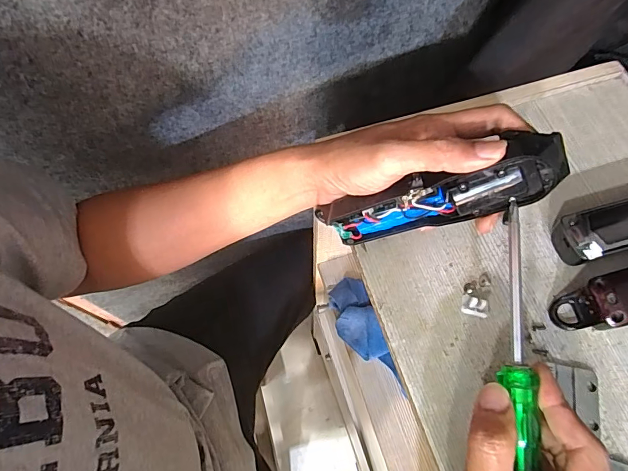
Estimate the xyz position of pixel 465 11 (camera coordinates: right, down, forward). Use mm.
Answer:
(160, -237, 449)

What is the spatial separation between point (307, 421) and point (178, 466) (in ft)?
2.534

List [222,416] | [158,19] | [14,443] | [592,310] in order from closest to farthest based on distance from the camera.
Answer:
1. [14,443]
2. [592,310]
3. [158,19]
4. [222,416]

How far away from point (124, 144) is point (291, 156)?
0.232 metres

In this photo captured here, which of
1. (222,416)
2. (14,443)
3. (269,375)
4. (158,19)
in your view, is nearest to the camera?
(14,443)

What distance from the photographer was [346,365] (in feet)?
2.707

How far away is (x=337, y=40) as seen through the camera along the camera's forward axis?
42.0 centimetres

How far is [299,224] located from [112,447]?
52.1cm

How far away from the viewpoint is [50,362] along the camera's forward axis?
10.71 inches

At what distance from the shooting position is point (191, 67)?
0.397 metres

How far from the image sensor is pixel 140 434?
34.4 cm

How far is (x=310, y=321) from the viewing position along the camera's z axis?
1.177 m

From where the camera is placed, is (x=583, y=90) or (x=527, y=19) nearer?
(x=527, y=19)

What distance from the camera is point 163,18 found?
0.344m

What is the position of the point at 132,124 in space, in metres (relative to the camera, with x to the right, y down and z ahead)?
(-0.184, -0.113, 0.432)

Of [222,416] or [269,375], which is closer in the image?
[222,416]

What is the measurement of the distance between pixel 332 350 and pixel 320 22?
2.002ft

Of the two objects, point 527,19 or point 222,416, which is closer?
point 527,19

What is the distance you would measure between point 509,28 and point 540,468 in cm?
29.4

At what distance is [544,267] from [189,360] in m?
0.446

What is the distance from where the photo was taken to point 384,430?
539 mm

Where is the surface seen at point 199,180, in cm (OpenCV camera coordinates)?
(-9.6, -4.6, 35.6)

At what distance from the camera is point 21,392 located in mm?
238
